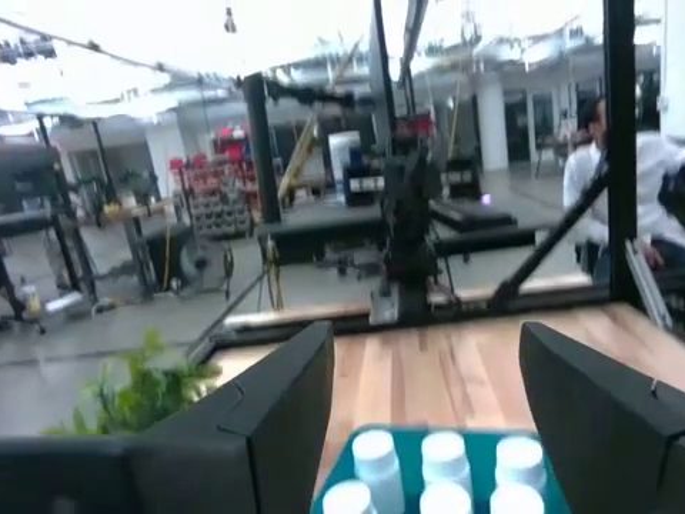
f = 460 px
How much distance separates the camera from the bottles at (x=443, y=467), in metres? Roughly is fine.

0.36 metres

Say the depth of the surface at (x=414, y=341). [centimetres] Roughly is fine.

75 centimetres

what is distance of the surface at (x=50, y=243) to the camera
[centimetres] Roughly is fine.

403 centimetres

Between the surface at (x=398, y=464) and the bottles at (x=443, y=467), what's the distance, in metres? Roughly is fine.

0.05 metres

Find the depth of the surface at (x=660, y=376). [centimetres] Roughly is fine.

53 centimetres

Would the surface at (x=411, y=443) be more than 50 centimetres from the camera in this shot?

no

